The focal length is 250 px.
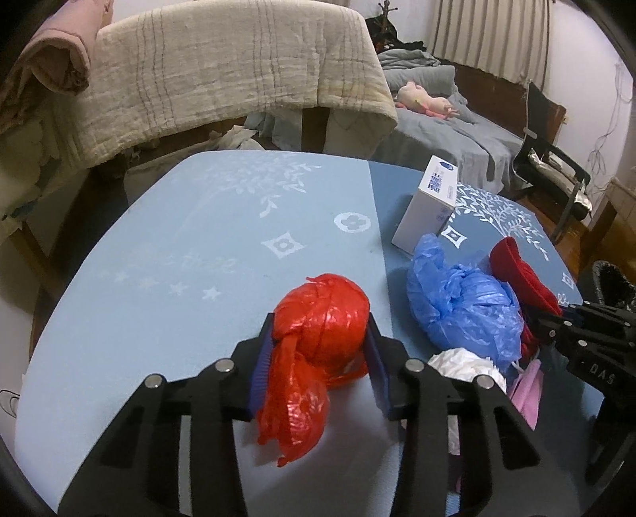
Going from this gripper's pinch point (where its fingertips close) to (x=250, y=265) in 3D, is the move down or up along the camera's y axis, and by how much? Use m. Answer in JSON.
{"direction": "up", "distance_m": 0.032}

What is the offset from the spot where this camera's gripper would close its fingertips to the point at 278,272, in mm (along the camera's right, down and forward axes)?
(-29, -27, 38)

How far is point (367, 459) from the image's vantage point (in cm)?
8.9

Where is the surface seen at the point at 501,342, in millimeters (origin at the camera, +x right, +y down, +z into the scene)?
(105, 47, 107)

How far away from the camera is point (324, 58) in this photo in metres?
0.391

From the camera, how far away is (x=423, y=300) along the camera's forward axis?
0.130 m

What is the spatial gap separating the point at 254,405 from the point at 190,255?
14.2 centimetres

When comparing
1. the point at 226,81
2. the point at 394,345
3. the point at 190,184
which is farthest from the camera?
the point at 226,81

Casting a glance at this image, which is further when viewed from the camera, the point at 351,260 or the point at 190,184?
the point at 190,184

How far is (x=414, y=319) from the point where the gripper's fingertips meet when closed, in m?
0.065

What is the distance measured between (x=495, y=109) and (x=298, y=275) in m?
2.850

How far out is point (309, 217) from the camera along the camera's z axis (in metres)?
0.214

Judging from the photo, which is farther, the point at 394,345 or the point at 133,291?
the point at 133,291

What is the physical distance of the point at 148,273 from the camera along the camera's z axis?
0.156 m

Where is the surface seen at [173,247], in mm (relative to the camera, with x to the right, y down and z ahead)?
(-122, -11, 177)

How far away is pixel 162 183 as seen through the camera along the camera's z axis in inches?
9.96

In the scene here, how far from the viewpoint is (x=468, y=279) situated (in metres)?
0.133

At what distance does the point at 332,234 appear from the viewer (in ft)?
0.657

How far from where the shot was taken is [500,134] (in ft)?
4.007

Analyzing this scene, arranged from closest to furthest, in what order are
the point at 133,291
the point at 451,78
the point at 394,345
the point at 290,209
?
1. the point at 394,345
2. the point at 133,291
3. the point at 290,209
4. the point at 451,78

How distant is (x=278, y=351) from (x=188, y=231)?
0.492 feet

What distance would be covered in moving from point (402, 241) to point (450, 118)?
120.3 centimetres

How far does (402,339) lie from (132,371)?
6.65 inches

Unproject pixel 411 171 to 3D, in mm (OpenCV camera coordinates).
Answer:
(126, -124, 305)

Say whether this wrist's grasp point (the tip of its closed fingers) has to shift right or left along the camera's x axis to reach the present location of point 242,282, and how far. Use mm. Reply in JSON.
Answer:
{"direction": "left", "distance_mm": 53}

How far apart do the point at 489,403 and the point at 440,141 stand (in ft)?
2.741
